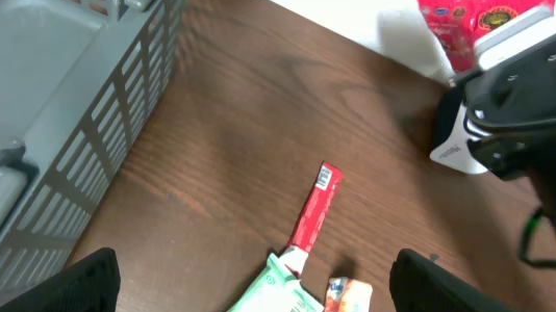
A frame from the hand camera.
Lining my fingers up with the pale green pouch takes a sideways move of 0.027m right.
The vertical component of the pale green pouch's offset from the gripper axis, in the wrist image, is 0.247m down.
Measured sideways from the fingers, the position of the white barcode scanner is 0.164m right.
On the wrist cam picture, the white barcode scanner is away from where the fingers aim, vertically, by 0.050m up.
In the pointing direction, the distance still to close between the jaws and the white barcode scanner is 0.134m.
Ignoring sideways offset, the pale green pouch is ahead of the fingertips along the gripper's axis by 0.183m.
